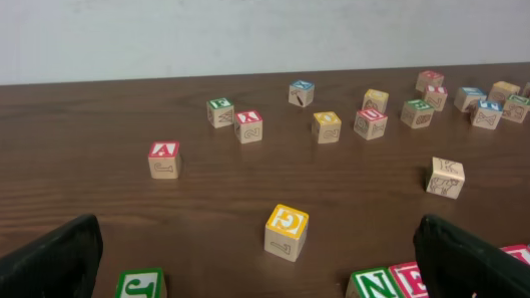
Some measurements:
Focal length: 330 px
(1) Quick one: fingertip distance to the cube seen at (446,181), in m? Round it.
Solution: 0.31 m
(2) Relative to the hand, does the pale block seen at (370,123) fall on the left or right?
Solution: Right
(3) what depth is the pale block seen at (370,123) at
Give it in m. Round it.
Solution: 0.43 m
